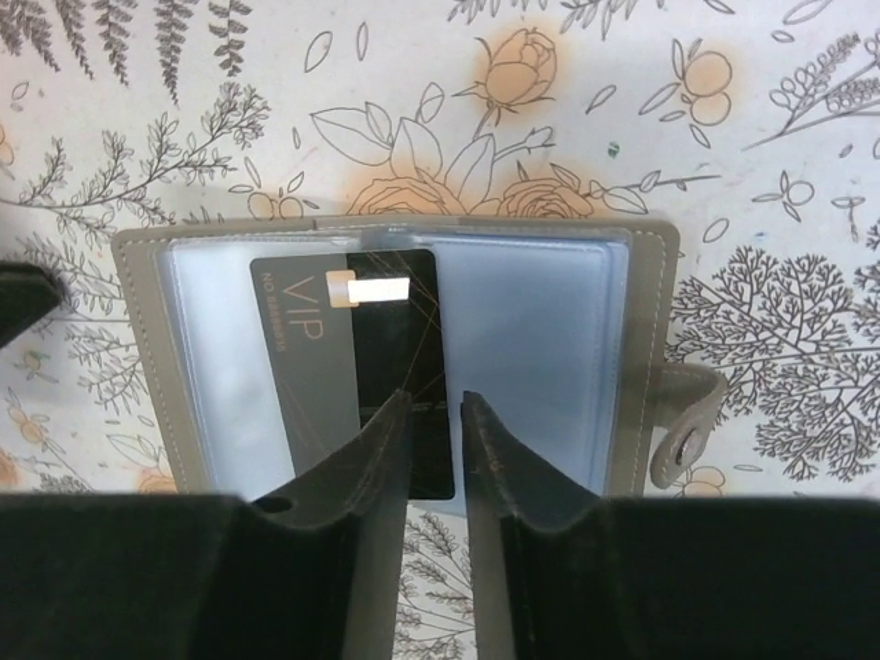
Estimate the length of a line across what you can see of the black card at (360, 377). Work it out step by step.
Real size ≈ 5.6 cm
Opposite edges: (275, 384), (443, 371)
Size in the image = √((443 - 275)² + (384 - 371)²) = 169 px
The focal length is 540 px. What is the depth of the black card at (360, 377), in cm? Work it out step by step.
Depth = focal length · real size / size in the image = 540 · 5.6 / 169 = 17.9 cm
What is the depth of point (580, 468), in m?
0.172
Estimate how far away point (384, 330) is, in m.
0.163
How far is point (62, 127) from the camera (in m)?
0.178
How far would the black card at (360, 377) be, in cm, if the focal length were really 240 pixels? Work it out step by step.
Depth = focal length · real size / size in the image = 240 · 5.6 / 169 = 8.0 cm
